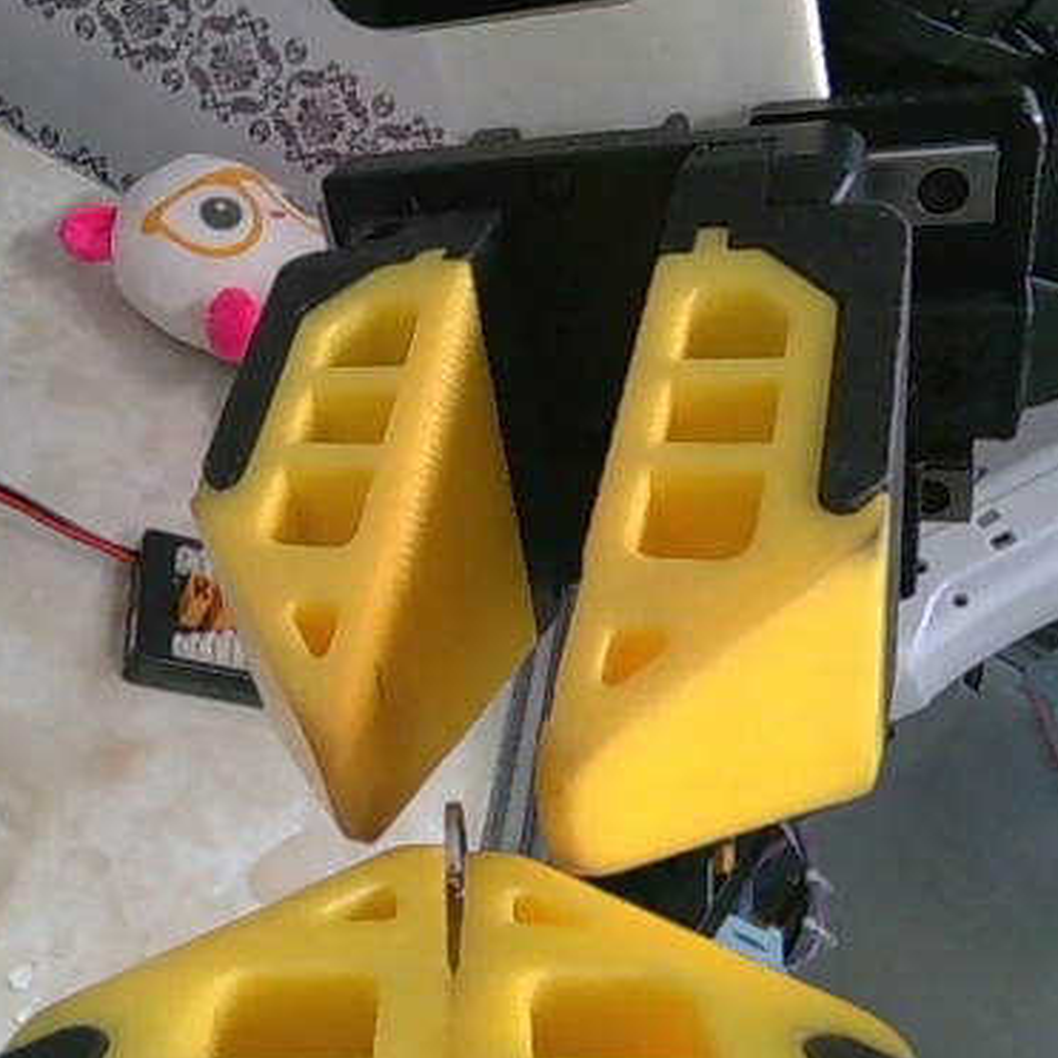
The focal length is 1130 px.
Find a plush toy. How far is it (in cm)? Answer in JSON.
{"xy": [195, 238], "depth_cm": 53.8}
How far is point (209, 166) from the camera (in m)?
0.568
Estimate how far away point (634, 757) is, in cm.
9.2
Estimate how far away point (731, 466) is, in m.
0.103
